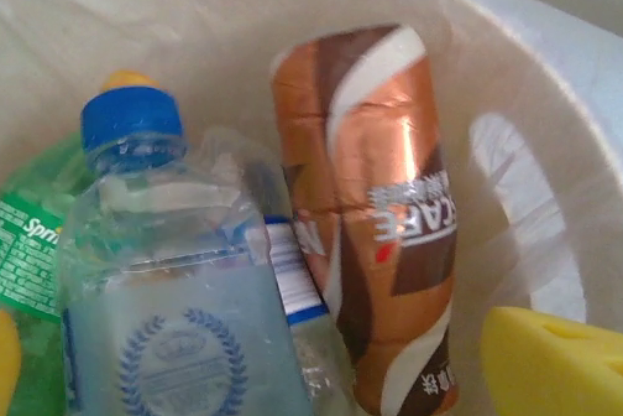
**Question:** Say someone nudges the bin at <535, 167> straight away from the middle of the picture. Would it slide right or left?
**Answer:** right

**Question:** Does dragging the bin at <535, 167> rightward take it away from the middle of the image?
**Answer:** yes

